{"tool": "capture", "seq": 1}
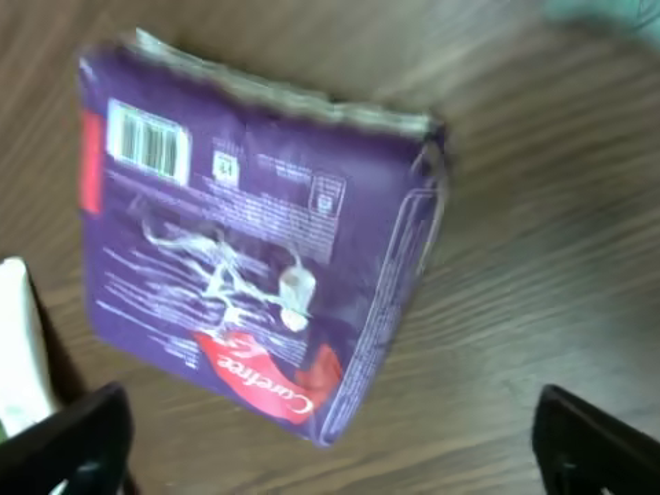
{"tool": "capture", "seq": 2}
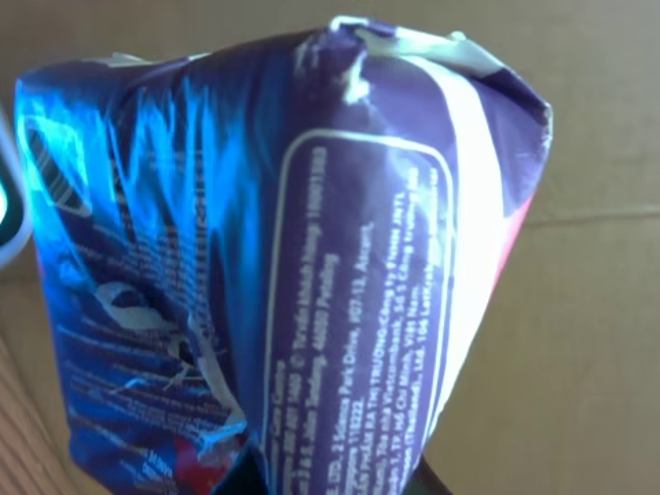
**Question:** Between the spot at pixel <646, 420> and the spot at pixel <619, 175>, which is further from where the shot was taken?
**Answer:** spot at pixel <646, 420>

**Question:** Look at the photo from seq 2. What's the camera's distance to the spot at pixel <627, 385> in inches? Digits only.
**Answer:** 10.8

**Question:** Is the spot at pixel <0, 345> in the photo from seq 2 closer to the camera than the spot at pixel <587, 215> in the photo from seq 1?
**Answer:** no

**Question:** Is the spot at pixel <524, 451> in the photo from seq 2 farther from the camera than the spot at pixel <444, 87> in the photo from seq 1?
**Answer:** yes

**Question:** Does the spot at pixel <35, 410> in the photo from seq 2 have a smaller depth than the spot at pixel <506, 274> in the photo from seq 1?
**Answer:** no

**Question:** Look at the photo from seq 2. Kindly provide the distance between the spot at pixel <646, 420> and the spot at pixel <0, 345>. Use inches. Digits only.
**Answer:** 15.6

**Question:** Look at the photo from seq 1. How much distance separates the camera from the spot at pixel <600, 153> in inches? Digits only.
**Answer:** 6.1

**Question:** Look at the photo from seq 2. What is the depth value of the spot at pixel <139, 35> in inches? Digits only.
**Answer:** 8.0

